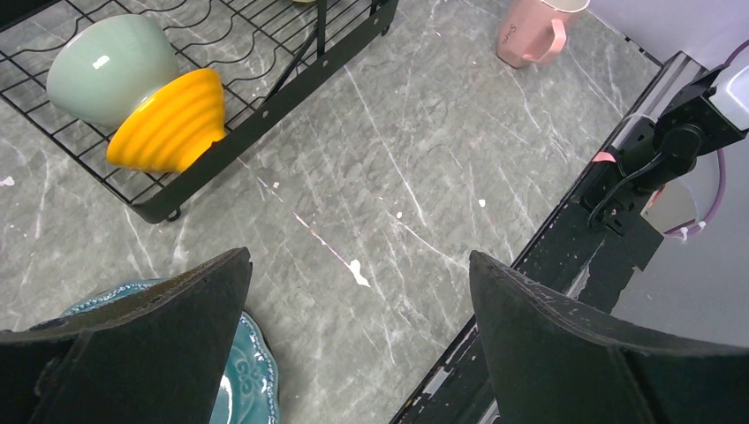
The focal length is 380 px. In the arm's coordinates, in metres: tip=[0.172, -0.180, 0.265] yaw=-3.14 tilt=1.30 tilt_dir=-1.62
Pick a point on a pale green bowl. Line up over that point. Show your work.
Pale green bowl: at (116, 64)
Where the gripper would land: (319, 330)
Error right in the image ≈ -0.191 m
Error up in the image ≈ 0.195 m
Image right, in the arm's axes = (cos(yaw), sin(yaw)) = (cos(-3.14), sin(-3.14)) = (-1.000, -0.002)
Image up, in the arm's axes = (-sin(yaw), cos(yaw)) = (0.002, -1.000)
Move = error right * image right + error up * image up = -0.191 * (-1.000, -0.002) + 0.195 * (0.002, -1.000) = (0.191, -0.195) m
Goal = tip + move = (0.172, -0.180) + (0.191, -0.195) = (0.363, -0.375) m
Distance to move = sqrt(0.191^2 + (-0.195)^2) = 0.273 m
Lined up to begin with (within 0.02 m)? 0.273 >= 0.02, so no
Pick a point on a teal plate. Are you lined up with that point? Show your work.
Teal plate: at (245, 405)
Where the gripper would land: (319, 330)
Error right in the image ≈ -0.058 m
Error up in the image ≈ -0.066 m
Image right, in the arm's axes = (cos(yaw), sin(yaw)) = (cos(-3.14), sin(-3.14)) = (-1.000, -0.002)
Image up, in the arm's axes = (-sin(yaw), cos(yaw)) = (0.002, -1.000)
Move = error right * image right + error up * image up = -0.058 * (-1.000, -0.002) + (-0.066) * (0.002, -1.000) = (0.058, 0.066) m
Goal = tip + move = (0.172, -0.180) + (0.058, 0.066) = (0.230, -0.114) m
Distance to move = sqrt(0.058^2 + 0.066^2) = 0.088 m
Lined up (within 0.02 m)? 0.088 >= 0.02, so no
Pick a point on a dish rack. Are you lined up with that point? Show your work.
Dish rack: at (276, 43)
Where the gripper would land: (319, 330)
Error right in the image ≈ -0.078 m
Error up in the image ≈ 0.340 m
Image right, in the arm's axes = (cos(yaw), sin(yaw)) = (cos(-3.14), sin(-3.14)) = (-1.000, -0.002)
Image up, in the arm's axes = (-sin(yaw), cos(yaw)) = (0.002, -1.000)
Move = error right * image right + error up * image up = -0.078 * (-1.000, -0.002) + 0.340 * (0.002, -1.000) = (0.079, -0.340) m
Goal = tip + move = (0.172, -0.180) + (0.079, -0.340) = (0.251, -0.520) m
Distance to move = sqrt(0.079^2 + (-0.340)^2) = 0.349 m
Lined up (within 0.02 m)? 0.349 >= 0.02, so no
